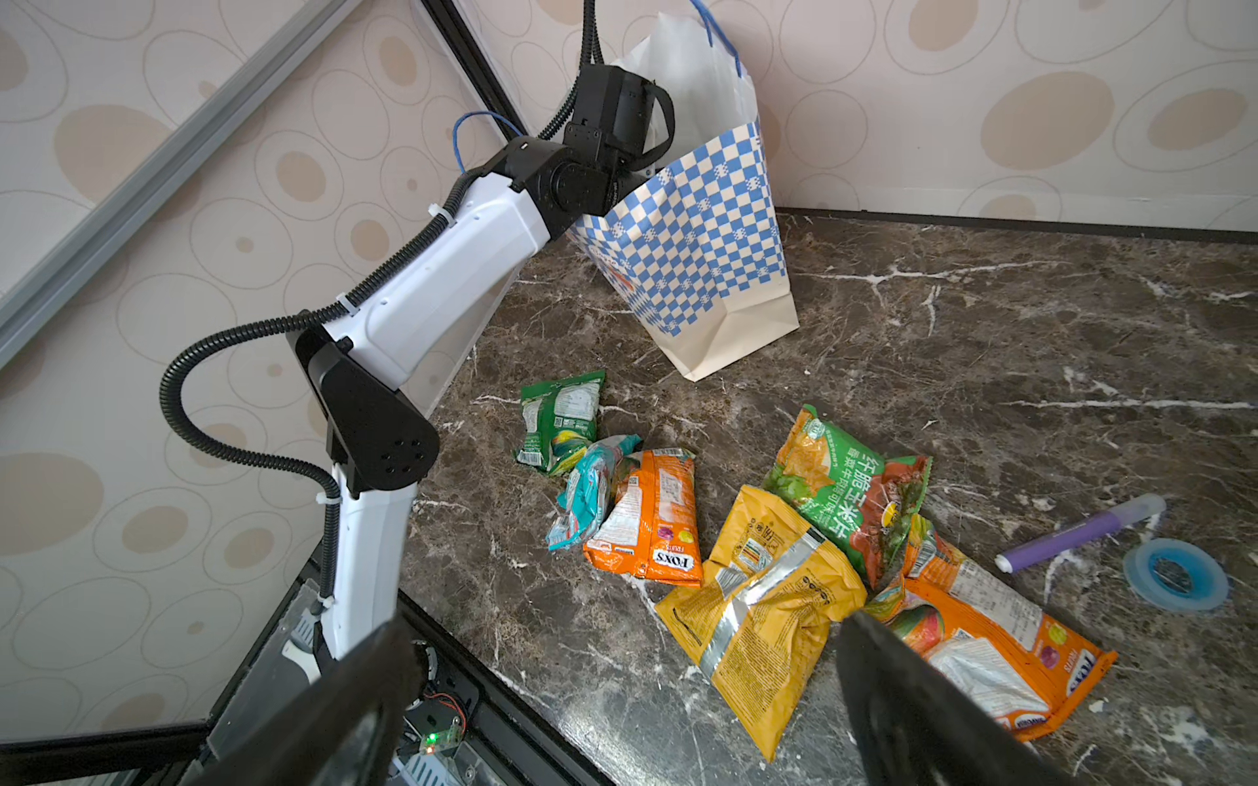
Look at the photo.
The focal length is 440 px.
### I'm about to grab the orange packet at x=644, y=544. How wide is it (inches)? Tell me briefly.
Best guess: 4.0 inches.

